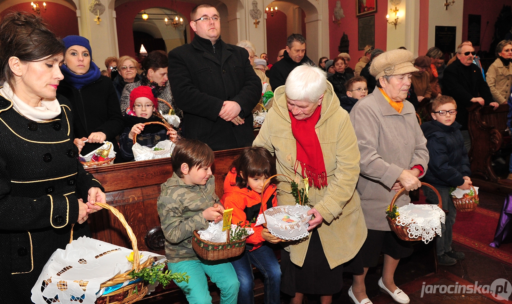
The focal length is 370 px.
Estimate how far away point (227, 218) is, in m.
1.95
